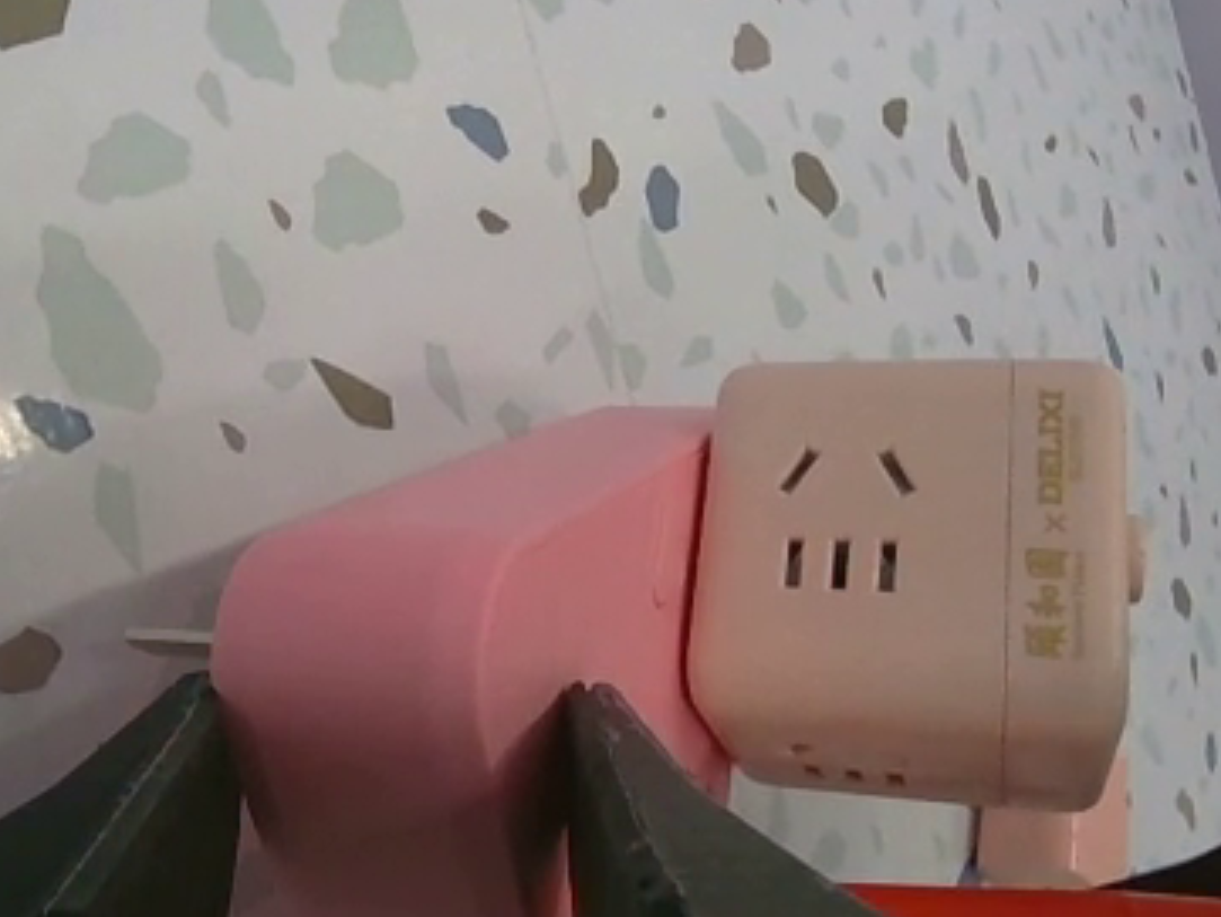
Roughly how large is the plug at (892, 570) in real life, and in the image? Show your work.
Real size ≈ 5.7 cm
Endpoints: (700, 552), (1138, 593)
Size in pixels = sqrt((1138 - 700)^2 + (593 - 552)^2) = 440 px
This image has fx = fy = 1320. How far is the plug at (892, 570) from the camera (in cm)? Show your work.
Depth = focal length * real size / size in pixels = 1320 * 5.7 / 440 = 17.1 cm
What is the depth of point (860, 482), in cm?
18.6
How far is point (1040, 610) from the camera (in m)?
0.170
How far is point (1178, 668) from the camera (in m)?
0.481
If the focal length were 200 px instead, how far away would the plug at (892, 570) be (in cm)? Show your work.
Depth = focal length * real size / size in pixels = 200 * 5.7 / 440 = 2.6 cm
